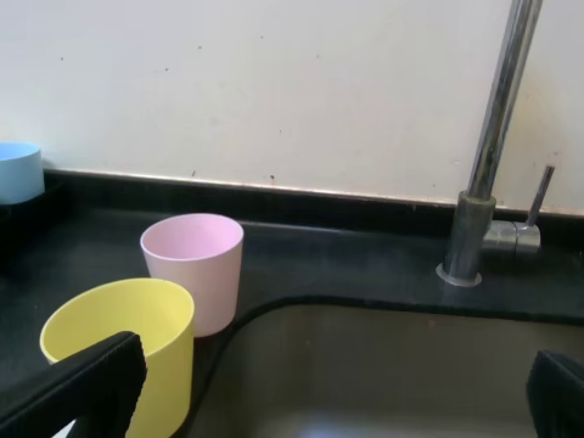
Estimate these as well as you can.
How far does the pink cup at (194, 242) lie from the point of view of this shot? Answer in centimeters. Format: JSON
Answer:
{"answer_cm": 33.6}
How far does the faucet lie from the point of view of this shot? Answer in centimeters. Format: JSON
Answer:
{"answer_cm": 40.2}
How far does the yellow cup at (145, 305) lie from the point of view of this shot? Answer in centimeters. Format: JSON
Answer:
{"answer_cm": 26.1}
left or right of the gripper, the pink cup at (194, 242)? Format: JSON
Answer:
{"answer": "left"}
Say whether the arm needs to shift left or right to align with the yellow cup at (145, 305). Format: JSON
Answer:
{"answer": "left"}
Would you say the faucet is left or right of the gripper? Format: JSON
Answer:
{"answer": "right"}
